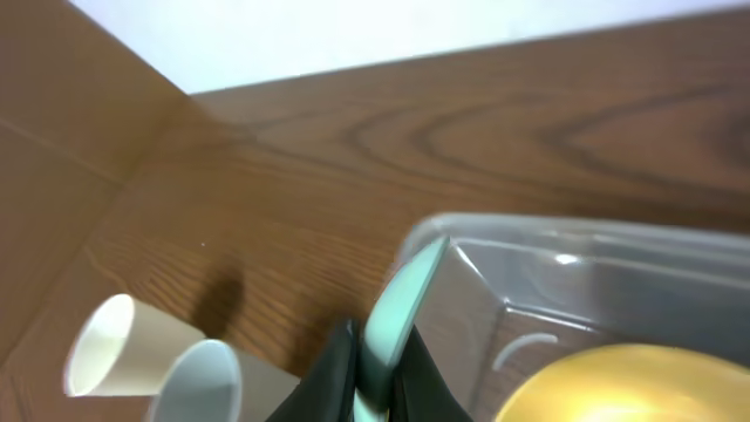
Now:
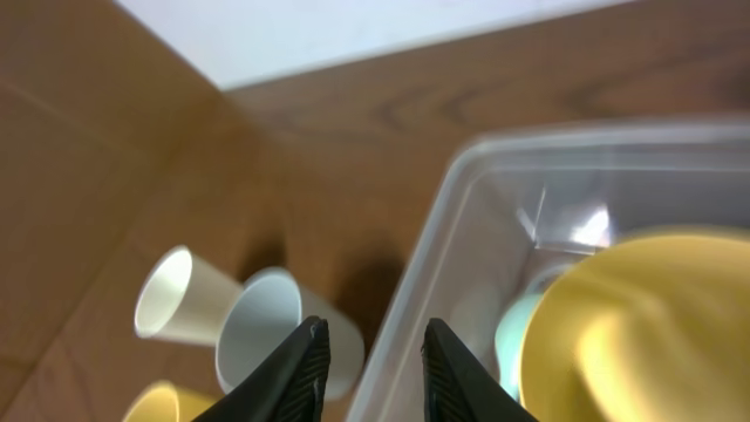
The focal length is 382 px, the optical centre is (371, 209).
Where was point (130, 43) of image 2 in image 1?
[85, 47]
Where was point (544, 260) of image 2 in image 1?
[516, 326]
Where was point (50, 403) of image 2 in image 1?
out of view
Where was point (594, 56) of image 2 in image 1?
[574, 88]
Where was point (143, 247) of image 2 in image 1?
[99, 269]
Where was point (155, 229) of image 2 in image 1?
[112, 249]
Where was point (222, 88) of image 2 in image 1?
[187, 90]
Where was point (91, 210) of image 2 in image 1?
[44, 227]
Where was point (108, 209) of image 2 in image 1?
[63, 225]
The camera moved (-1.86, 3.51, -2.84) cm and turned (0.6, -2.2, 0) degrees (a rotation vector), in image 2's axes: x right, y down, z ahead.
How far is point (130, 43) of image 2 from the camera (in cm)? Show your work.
In image 1: (85, 47)
Lens distortion: small
With the camera's turn undone = (85, 47) rotated by (-0.6, 2.2, 0) degrees = (108, 56)
Parallax in x = 108 - 130 = -22 px
Pixels from centre = 108 - 371 = -263 px
Depth = (focal length · move right - pixels from centre · move ahead) / parallax = (382 · (-1.86) - (-263) · (-2.84)) / (-22) = (-710.52 - 746.92) / (-22) = -1457.44 / (-22) = 66.2 cm
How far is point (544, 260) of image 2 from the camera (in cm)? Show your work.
In image 1: (516, 326)
Lens distortion: small
With the camera's turn undone = (516, 326) rotated by (-0.6, 2.2, 0) degrees = (534, 332)
Parallax in y = 332 - 260 = 72 px
Pixels from centre = 332 - 209 = 123 px
Depth = (focal length · move down - pixels from centre · move ahead) / parallax = (382 · 3.51 - 123 · (-2.84)) / 72 = (1340.82 - (-349.32)) / 72 = 1690.14 / 72 = 23.5 cm
